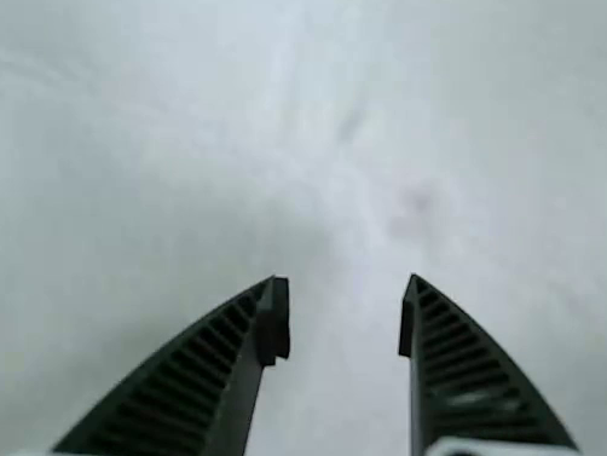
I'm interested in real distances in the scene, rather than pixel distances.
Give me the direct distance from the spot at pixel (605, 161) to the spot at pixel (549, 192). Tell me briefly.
Estimated: 2.1 centimetres.
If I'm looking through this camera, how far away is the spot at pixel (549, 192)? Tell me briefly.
16.5 centimetres from the camera.
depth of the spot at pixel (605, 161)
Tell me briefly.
16.8 centimetres, roughly.
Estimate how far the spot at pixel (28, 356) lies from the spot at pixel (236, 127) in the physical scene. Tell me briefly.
8.6 centimetres or so.
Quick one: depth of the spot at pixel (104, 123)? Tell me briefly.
Its depth is about 16.5 centimetres.
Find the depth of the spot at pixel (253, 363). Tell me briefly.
Its depth is about 11.5 centimetres.
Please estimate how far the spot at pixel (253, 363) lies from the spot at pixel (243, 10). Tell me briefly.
Around 11.5 centimetres, point to point.
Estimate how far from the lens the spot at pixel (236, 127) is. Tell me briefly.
The camera is 16.6 centimetres from the spot at pixel (236, 127).
